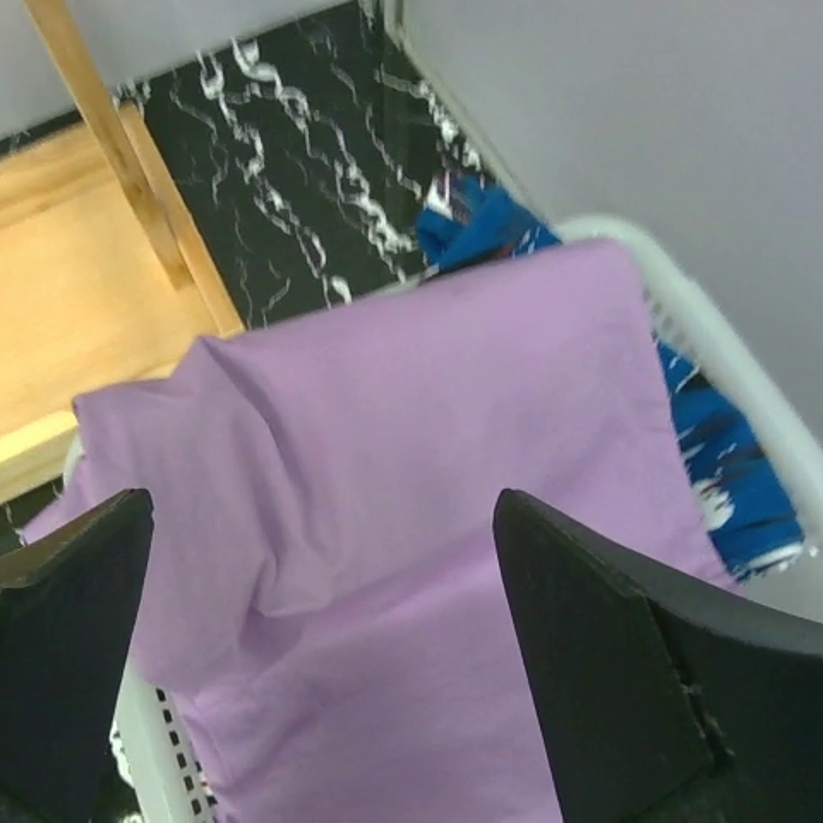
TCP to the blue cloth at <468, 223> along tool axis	0.21m.
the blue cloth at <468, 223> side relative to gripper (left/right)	Right.
